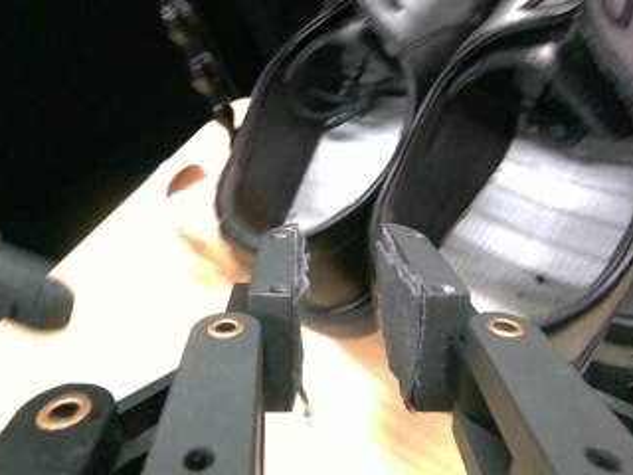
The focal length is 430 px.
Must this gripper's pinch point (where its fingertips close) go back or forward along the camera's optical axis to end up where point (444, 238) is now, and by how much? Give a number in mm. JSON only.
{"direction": "forward", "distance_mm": 79}

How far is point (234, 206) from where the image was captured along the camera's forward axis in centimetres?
18.5

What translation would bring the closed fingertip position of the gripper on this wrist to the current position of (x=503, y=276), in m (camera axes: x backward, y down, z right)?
(-0.064, 0.009, 0.070)

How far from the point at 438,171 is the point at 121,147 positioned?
1158mm

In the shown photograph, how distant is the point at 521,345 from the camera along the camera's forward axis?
0.215 feet

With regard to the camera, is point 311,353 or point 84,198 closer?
point 311,353

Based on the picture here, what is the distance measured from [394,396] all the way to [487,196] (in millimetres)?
164

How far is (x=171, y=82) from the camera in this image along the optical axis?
1194 millimetres

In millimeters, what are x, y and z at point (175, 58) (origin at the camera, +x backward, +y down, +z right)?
(-1176, -496, -392)

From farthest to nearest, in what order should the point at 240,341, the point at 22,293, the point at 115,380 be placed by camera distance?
the point at 115,380 → the point at 22,293 → the point at 240,341

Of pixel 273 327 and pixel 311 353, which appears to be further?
pixel 311 353

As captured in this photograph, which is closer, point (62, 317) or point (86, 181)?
point (62, 317)

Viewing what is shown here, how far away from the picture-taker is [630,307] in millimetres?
186

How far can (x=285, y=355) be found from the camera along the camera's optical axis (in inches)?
3.05

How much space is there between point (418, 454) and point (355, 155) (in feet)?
0.62

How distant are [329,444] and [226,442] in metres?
0.26

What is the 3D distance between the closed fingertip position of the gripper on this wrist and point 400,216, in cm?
6.0

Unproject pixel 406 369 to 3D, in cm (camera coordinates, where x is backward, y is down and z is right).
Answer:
(-8.4, 2.6, 1.7)

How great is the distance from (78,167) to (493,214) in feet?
3.78

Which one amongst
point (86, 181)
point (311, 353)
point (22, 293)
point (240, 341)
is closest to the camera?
point (240, 341)

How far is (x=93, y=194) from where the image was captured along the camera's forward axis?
1.14m

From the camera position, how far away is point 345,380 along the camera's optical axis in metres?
0.31

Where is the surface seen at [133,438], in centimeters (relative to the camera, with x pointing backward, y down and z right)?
(-6.1, 2.9, -2.6)

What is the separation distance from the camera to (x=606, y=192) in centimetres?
17.4

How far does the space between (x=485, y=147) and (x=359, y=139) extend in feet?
0.21

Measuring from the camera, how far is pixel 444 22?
182 millimetres

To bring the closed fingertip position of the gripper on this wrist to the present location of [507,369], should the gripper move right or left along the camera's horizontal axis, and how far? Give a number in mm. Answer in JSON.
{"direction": "right", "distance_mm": 21}
